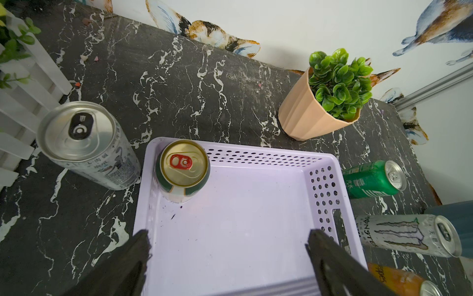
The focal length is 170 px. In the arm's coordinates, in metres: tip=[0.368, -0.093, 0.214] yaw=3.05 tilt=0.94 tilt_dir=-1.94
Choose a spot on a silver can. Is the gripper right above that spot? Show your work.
Silver can: at (426, 234)
Where the gripper would land: (188, 228)
Offset right in the picture ≈ 0.352 m
Offset up in the picture ≈ -0.011 m
Picture right, in the arm's axes = (cos(yaw), sin(yaw)) = (cos(3.05), sin(3.05)) = (-0.996, 0.091)
Picture up, in the arm's axes = (-sin(yaw), cos(yaw)) = (-0.091, -0.996)
Move = offset right × picture right + offset up × picture up = 0.352 × (-0.996, 0.091) + (-0.011) × (-0.091, -0.996) = (-0.350, 0.043) m
Goal = tip + move = (0.368, -0.093) + (-0.350, 0.043) = (0.018, -0.050) m
Length of the move = √((-0.350)² + 0.043²) = 0.353 m
Lined up (within 0.02 m)? 0.353 ≥ 0.02, so no
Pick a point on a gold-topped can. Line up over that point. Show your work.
Gold-topped can: at (183, 163)
Where the gripper would land: (188, 228)
Offset right in the picture ≈ -0.026 m
Offset up in the picture ≈ 0.066 m
Picture right, in the arm's axes = (cos(yaw), sin(yaw)) = (cos(3.05), sin(3.05)) = (-0.996, 0.091)
Picture up, in the arm's axes = (-sin(yaw), cos(yaw)) = (-0.091, -0.996)
Move = offset right × picture right + offset up × picture up = -0.026 × (-0.996, 0.091) + 0.066 × (-0.091, -0.996) = (0.020, -0.068) m
Goal = tip + move = (0.368, -0.093) + (0.020, -0.068) = (0.388, -0.161) m
Length of the move = √(0.020² + (-0.068)²) = 0.071 m
Lined up before moving (within 0.02 m)? 0.071 ≥ 0.02, so no
